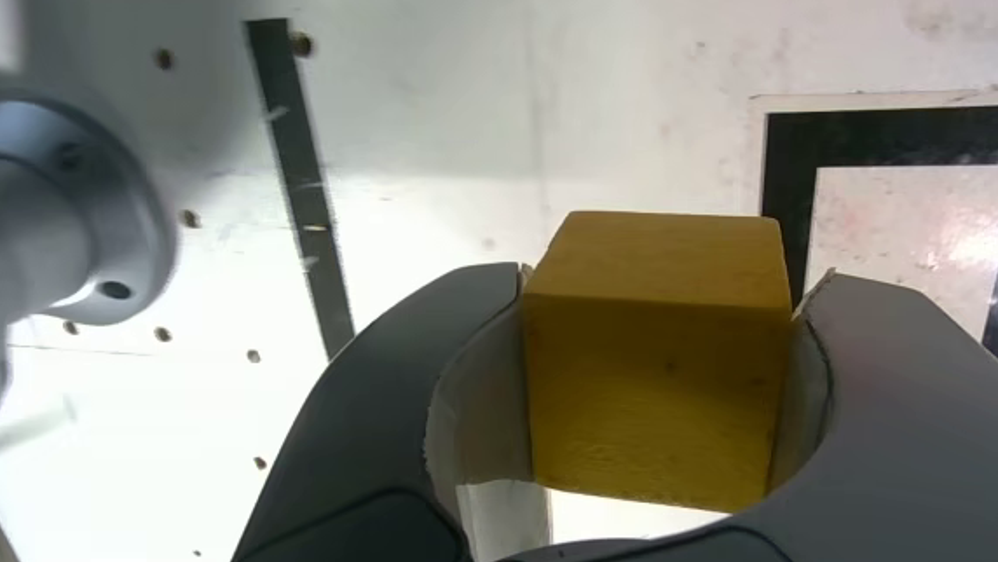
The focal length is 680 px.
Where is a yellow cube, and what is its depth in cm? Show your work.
Position in the image: (655, 316)
Endpoints: (525, 357), (784, 365)
Apparent size = sqrt((784 - 525)^2 + (365 - 357)^2) = 259 px
Real size ≈ 3.8 cm
Depth = focal length * real size / apparent size = 680 * 3.8 / 259 = 10.0 cm
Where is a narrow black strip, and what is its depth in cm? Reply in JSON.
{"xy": [271, 51], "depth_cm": 26.0}
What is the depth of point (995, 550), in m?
0.058
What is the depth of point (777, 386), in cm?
9.9
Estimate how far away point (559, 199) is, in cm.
25.8
